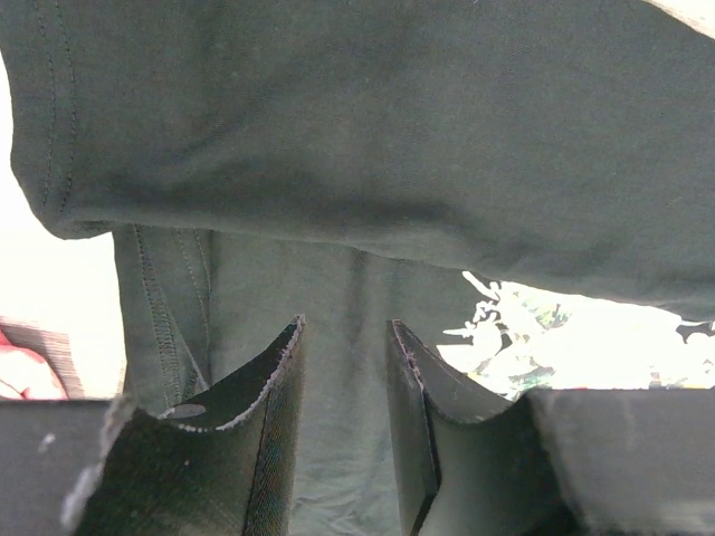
**Question:** Where along the depth axis is point x=459, y=16, counting from the camera? I need it in cm.
**Answer:** ~15.7 centimetres

**Question:** Let me know the depth of point x=518, y=97. I need it in cm.
**Answer:** ~17.1 centimetres

**Question:** How far into the scene is point x=469, y=332, counting from the camera? I need it in cm.
**Answer:** ~23.6 centimetres

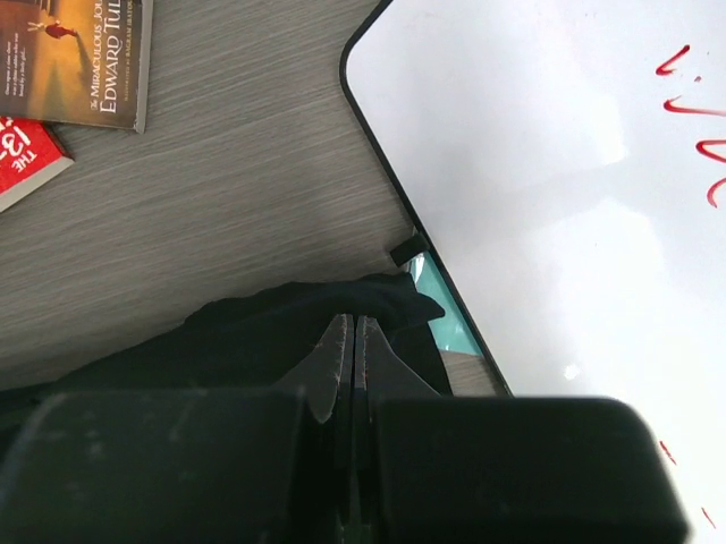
**Question:** Where along the depth axis is point x=36, y=285, counting from the camera? I need it in cm.
**Answer:** ~36.4 centimetres

**Question:** Let me know the depth of point x=125, y=190. I need it in cm.
**Answer:** ~35.2 centimetres

**Question:** How far into the scene is point x=106, y=93, counting from the camera? I need it in cm.
**Answer:** ~33.0 centimetres

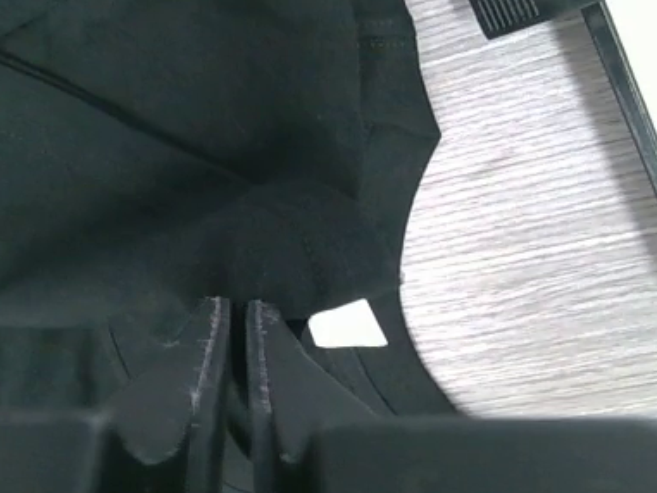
**Question:** Where along the depth axis is point x=35, y=395, counting from the camera? I need it in cm.
**Answer:** ~25.8 centimetres

**Question:** Let me know the depth of point x=206, y=162. I need it in cm.
**Answer:** ~20.0 centimetres

**Question:** How far into the scene is point x=445, y=324, counting from the camera? I need it in cm.
**Answer:** ~23.7 centimetres

